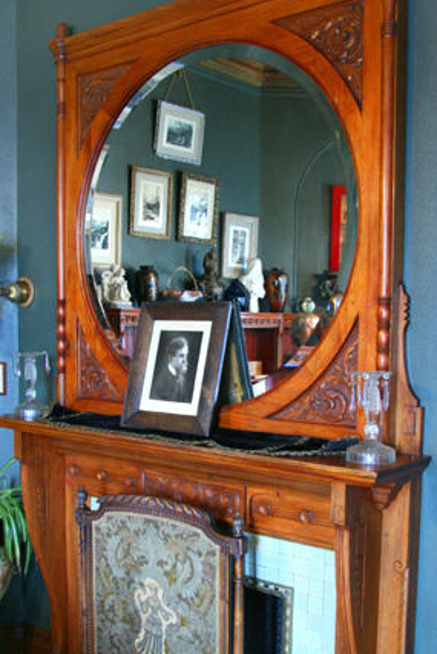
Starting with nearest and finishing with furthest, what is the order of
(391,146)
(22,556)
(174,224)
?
(391,146), (174,224), (22,556)

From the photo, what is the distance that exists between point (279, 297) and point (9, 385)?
1.54 metres

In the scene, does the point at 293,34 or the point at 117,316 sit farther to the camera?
the point at 117,316

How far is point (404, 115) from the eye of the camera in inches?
84.6

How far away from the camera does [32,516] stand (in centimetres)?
290

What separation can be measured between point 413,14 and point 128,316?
135 centimetres

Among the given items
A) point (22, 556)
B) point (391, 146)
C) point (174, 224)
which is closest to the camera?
point (391, 146)

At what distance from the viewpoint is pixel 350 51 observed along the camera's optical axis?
219 centimetres

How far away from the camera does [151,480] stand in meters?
2.58

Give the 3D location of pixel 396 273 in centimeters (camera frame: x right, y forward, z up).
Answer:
(50, 212, 15)

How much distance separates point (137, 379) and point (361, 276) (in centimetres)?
88

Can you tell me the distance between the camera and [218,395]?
240 centimetres

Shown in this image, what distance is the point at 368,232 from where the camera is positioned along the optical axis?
2.13 metres

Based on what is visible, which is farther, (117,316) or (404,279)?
(117,316)

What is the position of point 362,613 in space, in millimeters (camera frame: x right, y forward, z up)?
(401, 2038, -797)

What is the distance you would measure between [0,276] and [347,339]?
1748 millimetres

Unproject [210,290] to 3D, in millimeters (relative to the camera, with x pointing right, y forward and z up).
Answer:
(-26, 2525, 122)

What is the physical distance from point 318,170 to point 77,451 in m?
1.35

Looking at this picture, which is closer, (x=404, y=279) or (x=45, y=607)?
(x=404, y=279)

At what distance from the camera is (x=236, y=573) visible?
2158 millimetres

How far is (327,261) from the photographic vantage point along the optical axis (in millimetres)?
2224

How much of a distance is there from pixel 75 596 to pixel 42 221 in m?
1.56

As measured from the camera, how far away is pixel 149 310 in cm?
265
